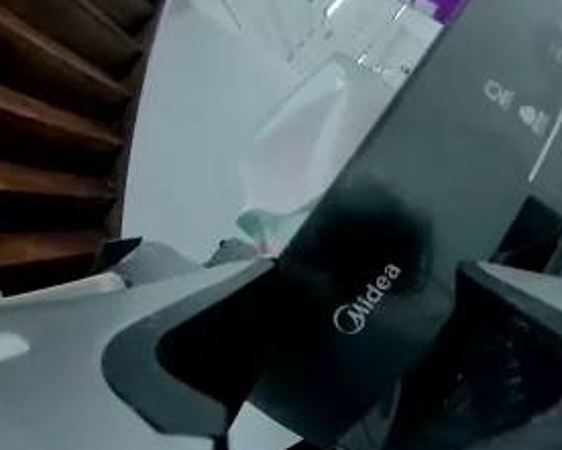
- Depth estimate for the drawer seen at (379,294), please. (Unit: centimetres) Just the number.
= 15.9
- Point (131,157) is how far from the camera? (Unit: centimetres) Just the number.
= 165.8
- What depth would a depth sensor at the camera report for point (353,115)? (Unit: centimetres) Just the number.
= 23.4
